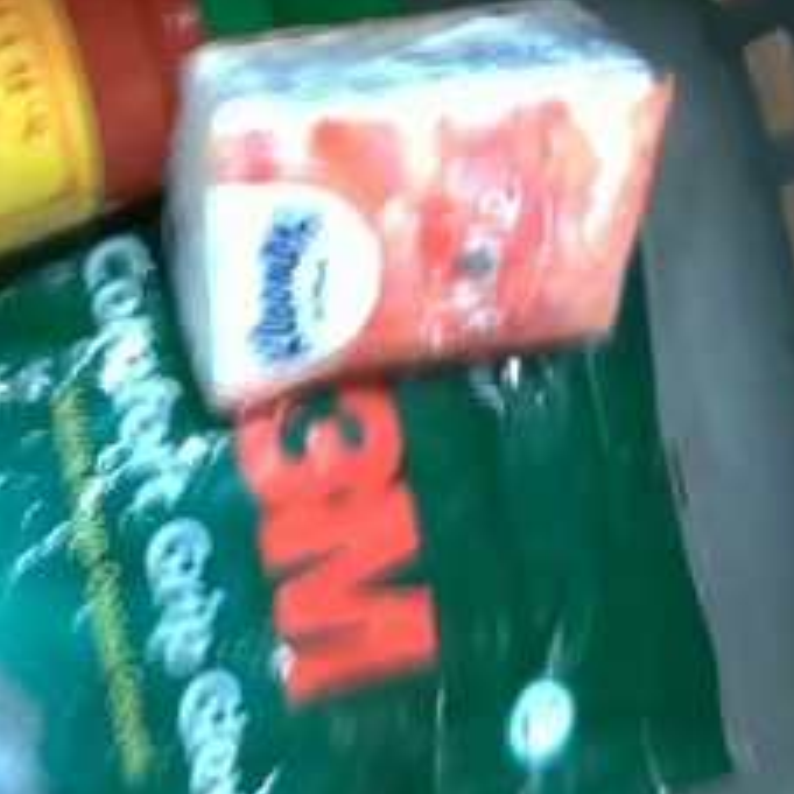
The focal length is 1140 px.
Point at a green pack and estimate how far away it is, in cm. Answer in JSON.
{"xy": [334, 613], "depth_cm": 20.2}
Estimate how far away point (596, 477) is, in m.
0.22
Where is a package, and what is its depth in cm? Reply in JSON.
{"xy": [410, 162], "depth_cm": 16.2}
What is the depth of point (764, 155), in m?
0.23
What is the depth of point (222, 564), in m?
0.20
